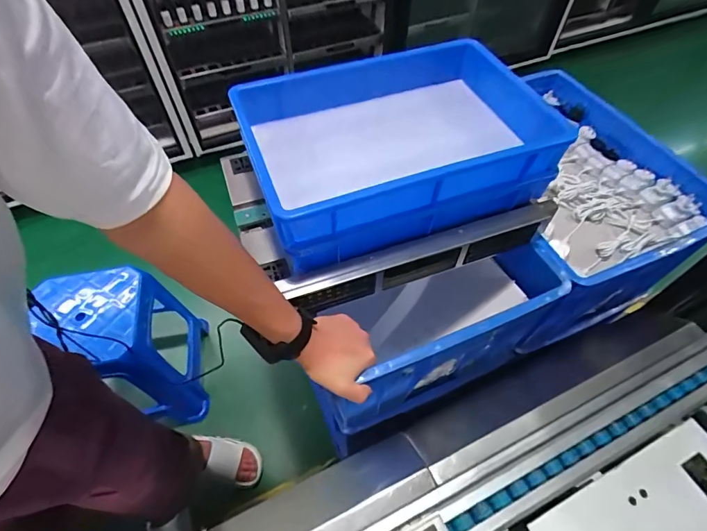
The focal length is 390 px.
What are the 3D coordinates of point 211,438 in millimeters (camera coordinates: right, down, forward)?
(-440, 535, 1218)

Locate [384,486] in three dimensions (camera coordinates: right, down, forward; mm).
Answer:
(53, 371, 660)

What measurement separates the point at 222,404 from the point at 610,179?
1267 mm

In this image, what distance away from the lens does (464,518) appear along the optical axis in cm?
65.0

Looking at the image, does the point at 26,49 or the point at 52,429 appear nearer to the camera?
the point at 26,49

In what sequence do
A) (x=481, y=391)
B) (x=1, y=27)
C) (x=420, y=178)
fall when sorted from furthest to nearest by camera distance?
(x=481, y=391) > (x=420, y=178) > (x=1, y=27)

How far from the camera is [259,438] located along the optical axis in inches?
51.14

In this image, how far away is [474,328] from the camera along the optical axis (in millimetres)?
567

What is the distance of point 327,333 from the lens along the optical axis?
0.53 meters

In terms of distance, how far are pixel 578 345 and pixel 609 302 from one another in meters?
0.14

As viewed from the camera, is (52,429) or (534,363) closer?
(52,429)

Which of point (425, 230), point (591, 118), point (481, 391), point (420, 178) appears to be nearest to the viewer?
point (420, 178)

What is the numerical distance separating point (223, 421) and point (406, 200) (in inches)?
43.52

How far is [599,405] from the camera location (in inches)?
28.46

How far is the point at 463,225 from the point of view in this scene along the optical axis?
59.7 cm

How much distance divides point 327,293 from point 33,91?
1.259 ft

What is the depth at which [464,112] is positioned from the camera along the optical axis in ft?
1.99

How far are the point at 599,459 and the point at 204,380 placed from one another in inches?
43.12

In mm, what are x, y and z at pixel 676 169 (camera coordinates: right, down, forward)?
(650, -194, 781)

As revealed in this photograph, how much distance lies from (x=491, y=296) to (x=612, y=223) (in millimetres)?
293

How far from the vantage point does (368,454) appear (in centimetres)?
73.5

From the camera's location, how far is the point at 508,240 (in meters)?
0.62
